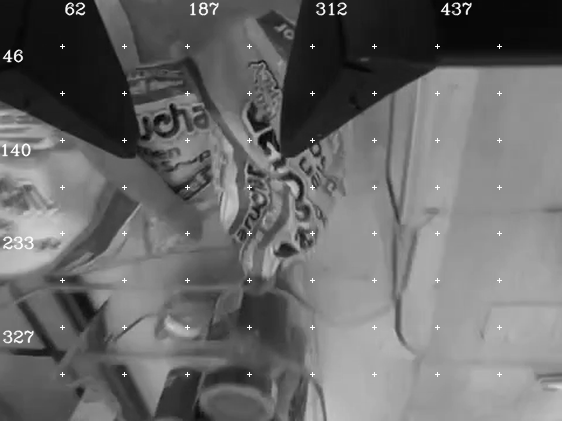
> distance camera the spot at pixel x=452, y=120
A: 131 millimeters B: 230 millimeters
B
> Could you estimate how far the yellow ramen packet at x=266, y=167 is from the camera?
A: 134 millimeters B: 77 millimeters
A
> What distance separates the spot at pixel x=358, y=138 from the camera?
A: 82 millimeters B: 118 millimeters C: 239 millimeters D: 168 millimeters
C
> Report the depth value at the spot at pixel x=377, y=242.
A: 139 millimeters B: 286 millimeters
B
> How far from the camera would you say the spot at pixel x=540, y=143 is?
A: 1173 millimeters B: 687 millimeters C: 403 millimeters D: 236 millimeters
D
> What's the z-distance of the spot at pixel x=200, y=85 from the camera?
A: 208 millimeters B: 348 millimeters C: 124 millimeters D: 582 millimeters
C
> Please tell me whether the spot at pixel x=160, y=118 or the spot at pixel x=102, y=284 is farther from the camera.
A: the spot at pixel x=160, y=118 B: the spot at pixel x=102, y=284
B
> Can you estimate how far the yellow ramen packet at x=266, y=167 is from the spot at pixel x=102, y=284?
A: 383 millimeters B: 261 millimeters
B
